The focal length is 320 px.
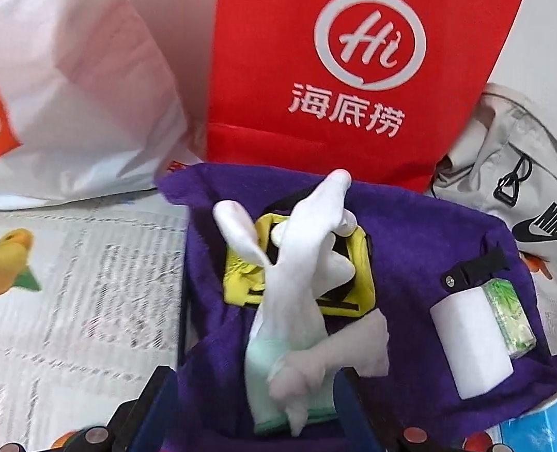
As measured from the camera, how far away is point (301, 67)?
0.223m

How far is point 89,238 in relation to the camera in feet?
0.709

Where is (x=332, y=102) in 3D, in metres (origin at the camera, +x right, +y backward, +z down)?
(0.044, -0.244, -0.102)

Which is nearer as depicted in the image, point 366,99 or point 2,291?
point 2,291

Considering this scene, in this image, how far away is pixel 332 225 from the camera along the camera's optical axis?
0.168 metres

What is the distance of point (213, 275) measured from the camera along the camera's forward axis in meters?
0.192

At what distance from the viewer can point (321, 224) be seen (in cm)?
16.7

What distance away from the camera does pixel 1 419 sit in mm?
112

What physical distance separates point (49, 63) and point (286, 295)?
0.598 ft

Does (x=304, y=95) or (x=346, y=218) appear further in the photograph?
(x=304, y=95)

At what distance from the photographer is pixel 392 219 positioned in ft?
0.943

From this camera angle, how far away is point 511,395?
0.614 ft

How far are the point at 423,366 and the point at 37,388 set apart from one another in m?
0.270

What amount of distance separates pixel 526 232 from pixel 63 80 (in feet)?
1.551

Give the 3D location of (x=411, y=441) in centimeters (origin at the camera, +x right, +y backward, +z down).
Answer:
(3.6, -6.3, 5.3)

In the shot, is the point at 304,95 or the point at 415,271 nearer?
the point at 304,95

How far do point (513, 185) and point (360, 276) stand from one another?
24.7 cm
